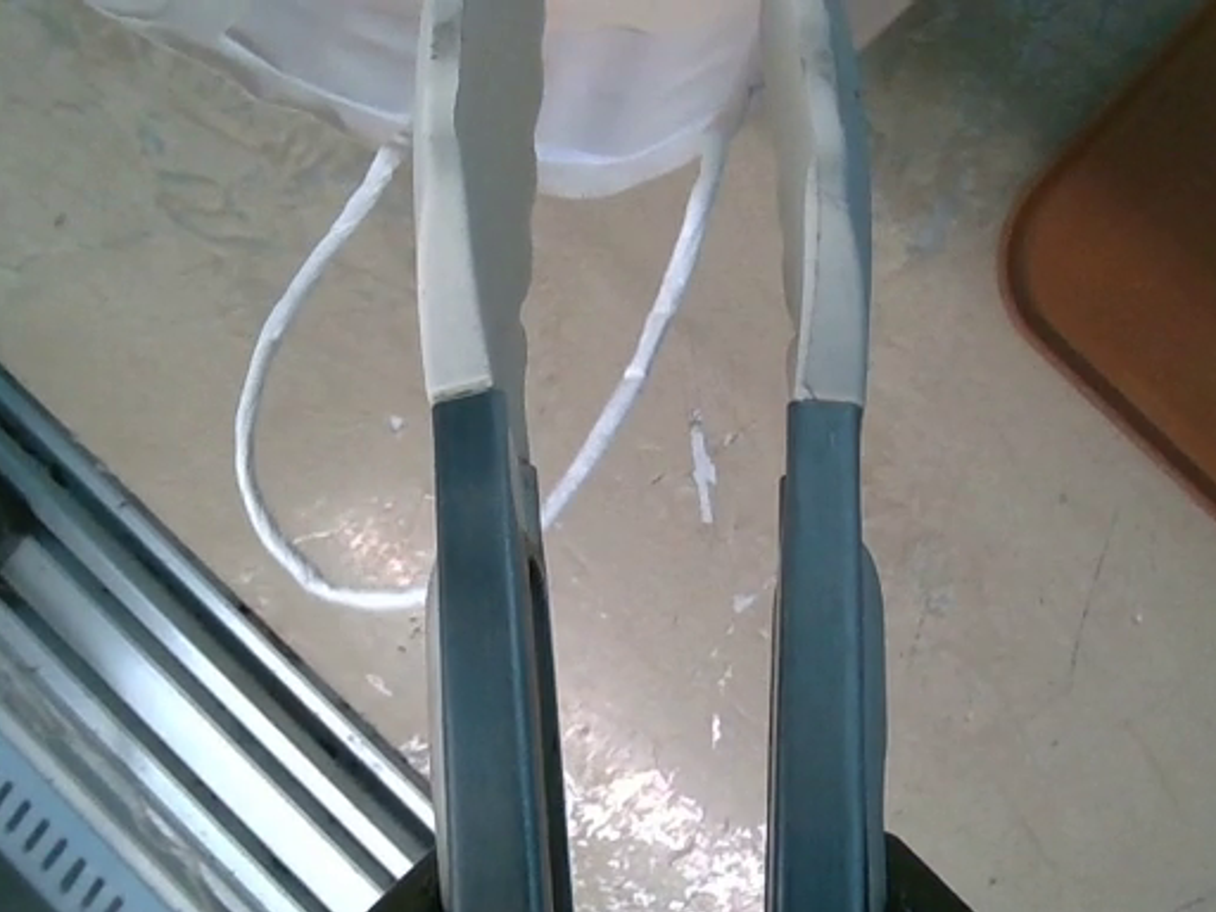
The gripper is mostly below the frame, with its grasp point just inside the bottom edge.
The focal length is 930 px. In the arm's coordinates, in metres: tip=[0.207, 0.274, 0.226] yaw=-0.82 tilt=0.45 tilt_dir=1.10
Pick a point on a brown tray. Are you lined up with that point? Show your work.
Brown tray: at (1210, 260)
Spot straight below the gripper: (778, 621)
Error right in the picture ~ 0.129 m
Error up in the picture ~ 0.110 m
Picture right, in the arm's axes = (cos(yaw), sin(yaw)) = (cos(-0.82), sin(-0.82)) = (0.682, -0.731)
Picture up, in the arm's axes = (-sin(yaw), cos(yaw)) = (0.731, 0.682)
Move = error right * picture right + error up * picture up = 0.129 * (0.682, -0.731) + 0.110 * (0.731, 0.682) = (0.168, -0.019) m
Goal = tip + move = (0.207, 0.274) + (0.168, -0.019) = (0.375, 0.255) m
Distance to move = sqrt(0.168**2 + (-0.019)**2) = 0.169 m
Lined up (within 0.02 m)? 0.169 >= 0.02, so no
